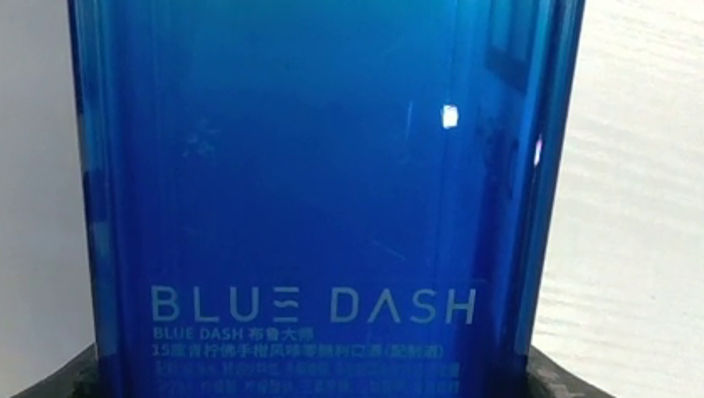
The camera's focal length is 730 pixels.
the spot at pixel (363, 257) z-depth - 103 millimetres
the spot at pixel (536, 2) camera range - 97 millimetres
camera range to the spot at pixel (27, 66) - 211 millimetres
